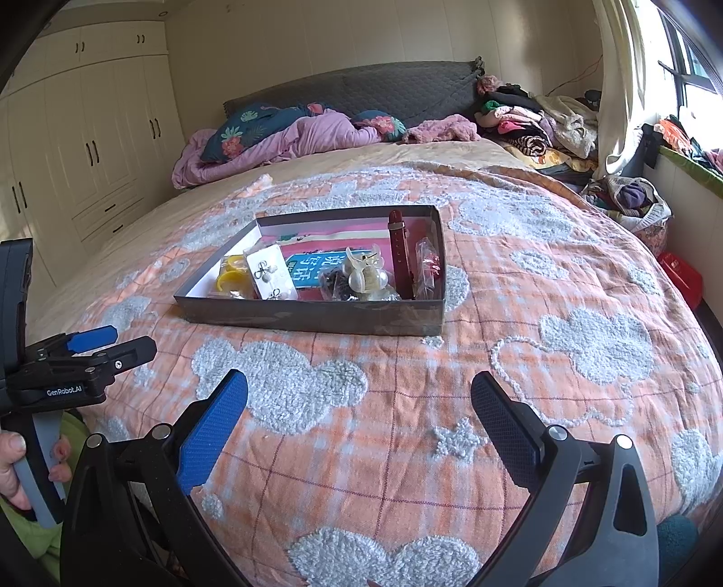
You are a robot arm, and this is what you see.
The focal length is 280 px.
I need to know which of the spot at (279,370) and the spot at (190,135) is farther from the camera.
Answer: spot at (190,135)
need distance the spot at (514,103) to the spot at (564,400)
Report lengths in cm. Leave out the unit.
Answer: 182.6
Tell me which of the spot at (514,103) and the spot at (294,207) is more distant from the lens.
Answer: spot at (514,103)
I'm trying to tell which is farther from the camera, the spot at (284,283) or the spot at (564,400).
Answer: spot at (284,283)
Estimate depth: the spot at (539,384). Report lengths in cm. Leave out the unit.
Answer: 17.3
